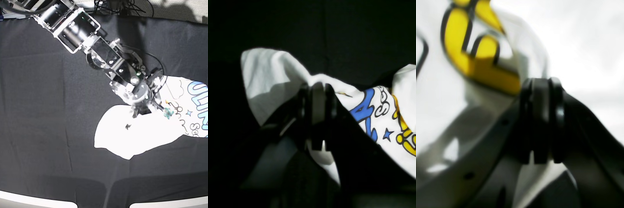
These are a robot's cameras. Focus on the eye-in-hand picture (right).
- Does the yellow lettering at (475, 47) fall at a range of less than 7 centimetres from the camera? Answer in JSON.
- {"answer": false}
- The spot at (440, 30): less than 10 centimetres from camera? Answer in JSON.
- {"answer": false}
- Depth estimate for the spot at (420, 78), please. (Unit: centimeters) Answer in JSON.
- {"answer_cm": 15.6}
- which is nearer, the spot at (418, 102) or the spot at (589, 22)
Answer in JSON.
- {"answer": "spot at (418, 102)"}
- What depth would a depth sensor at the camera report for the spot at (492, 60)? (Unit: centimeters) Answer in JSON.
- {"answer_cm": 17.0}
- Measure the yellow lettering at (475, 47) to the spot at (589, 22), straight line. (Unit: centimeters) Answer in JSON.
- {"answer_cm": 10.6}
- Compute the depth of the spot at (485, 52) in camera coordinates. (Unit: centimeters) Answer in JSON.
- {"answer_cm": 17.0}
